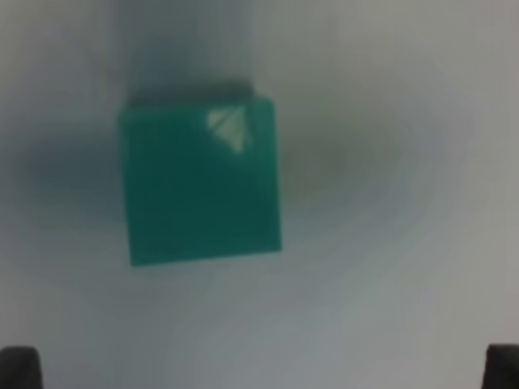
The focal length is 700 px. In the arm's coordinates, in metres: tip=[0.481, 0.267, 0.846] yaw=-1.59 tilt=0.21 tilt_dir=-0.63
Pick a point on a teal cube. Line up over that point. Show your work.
Teal cube: pixel (200, 180)
Going straight down, the gripper lands at: (237, 267)
Error right in the image ≈ -0.008 m
Error up in the image ≈ 0.023 m
Image right, in the arm's axes = (cos(yaw), sin(yaw)) = (cos(-1.59), sin(-1.59)) = (-0.019, -1.000)
Image up, in the arm's axes = (-sin(yaw), cos(yaw)) = (1.000, -0.019)
Move = error right × image right + error up × image up = -0.008 × (-0.019, -1.000) + 0.023 × (1.000, -0.019) = (0.023, 0.008) m
New position = tip + move = (0.481, 0.267) + (0.023, 0.008) = (0.504, 0.275) m
Distance to move = √(0.023² + 0.008²) = 0.024 m
Already lined up (within 0.02 m)? 0.024 ≥ 0.02, so no
